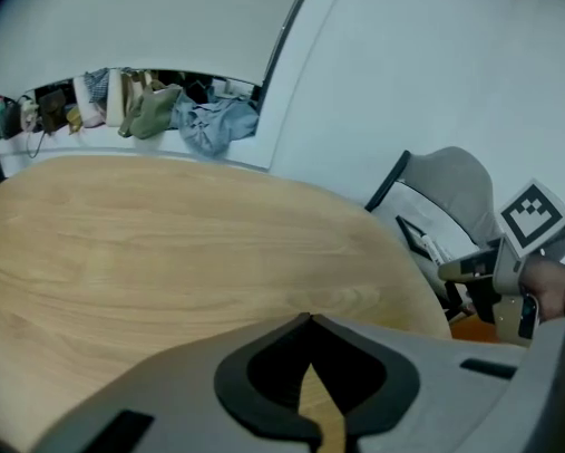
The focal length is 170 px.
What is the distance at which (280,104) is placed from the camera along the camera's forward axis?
0.60 metres

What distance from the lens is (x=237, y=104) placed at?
2.376ft

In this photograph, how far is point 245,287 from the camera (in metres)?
0.20

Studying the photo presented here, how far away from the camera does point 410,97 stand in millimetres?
542

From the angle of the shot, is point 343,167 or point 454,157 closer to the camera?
point 454,157

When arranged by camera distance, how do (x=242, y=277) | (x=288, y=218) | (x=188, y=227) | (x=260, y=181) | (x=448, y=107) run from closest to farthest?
(x=242, y=277) → (x=188, y=227) → (x=288, y=218) → (x=260, y=181) → (x=448, y=107)

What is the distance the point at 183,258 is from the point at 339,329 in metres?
0.20

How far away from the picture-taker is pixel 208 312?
0.550 ft

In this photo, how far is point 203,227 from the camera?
0.25 metres

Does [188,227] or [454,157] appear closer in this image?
[188,227]

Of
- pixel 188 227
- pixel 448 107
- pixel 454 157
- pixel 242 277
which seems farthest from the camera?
pixel 448 107

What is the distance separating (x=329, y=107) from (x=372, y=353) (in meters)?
0.80

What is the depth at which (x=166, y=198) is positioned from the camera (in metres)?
0.27

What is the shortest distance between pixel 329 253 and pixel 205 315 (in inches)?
8.17

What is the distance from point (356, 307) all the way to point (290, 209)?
8.61 inches

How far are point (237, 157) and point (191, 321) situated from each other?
712mm

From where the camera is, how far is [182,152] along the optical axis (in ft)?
2.19

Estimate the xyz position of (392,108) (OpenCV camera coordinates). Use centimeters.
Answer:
(49.0, -56.3, 59.4)

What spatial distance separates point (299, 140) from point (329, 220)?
51.0cm

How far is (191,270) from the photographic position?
0.20 m

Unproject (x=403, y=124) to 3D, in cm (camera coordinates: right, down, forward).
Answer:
(58.5, -52.6, 64.0)

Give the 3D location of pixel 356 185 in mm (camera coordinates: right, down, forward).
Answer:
(413, -238, 890)
